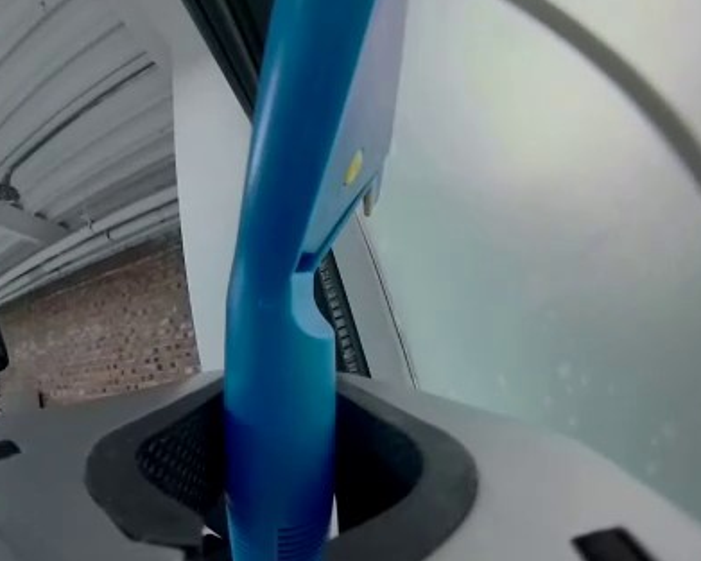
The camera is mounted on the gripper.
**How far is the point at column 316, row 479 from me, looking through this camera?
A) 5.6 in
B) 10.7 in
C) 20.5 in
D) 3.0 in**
D) 3.0 in

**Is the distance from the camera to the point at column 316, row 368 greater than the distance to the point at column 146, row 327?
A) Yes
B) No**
B) No

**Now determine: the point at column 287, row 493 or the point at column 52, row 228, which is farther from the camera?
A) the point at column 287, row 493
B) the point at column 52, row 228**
B) the point at column 52, row 228

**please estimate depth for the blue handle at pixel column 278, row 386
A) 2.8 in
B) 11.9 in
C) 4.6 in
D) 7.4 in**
A) 2.8 in

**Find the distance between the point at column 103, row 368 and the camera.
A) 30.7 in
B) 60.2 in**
B) 60.2 in

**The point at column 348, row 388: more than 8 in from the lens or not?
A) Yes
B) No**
B) No

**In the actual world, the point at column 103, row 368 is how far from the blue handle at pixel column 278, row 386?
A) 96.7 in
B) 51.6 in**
A) 96.7 in

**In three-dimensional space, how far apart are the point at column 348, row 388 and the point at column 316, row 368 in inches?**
0.6 in

